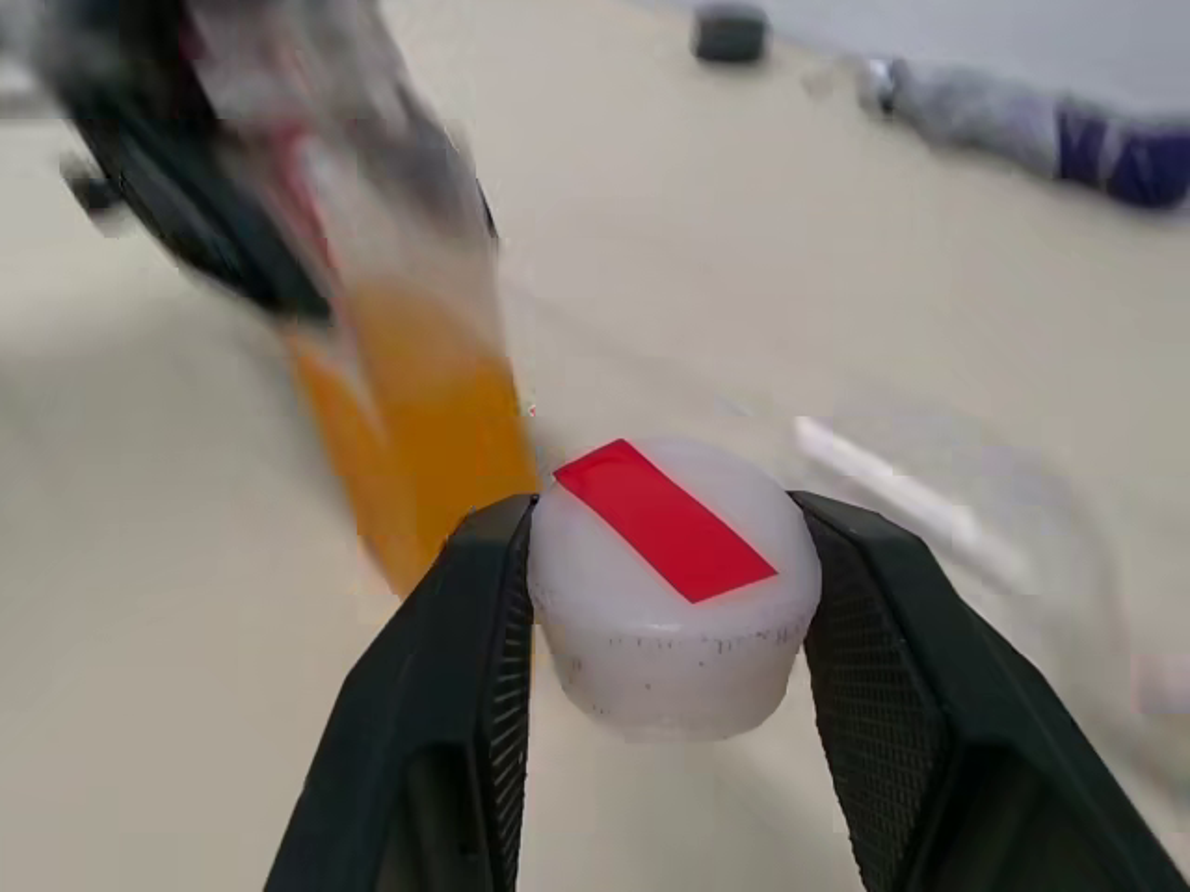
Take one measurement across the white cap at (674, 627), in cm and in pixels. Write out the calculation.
Actual size ~ 3.8 cm
Edge pixels: (674, 439), (674, 738)
Apparent size = 738 - 439 = 299 px
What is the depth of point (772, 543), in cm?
8.4
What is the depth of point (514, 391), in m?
0.207
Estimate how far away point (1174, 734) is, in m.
0.197
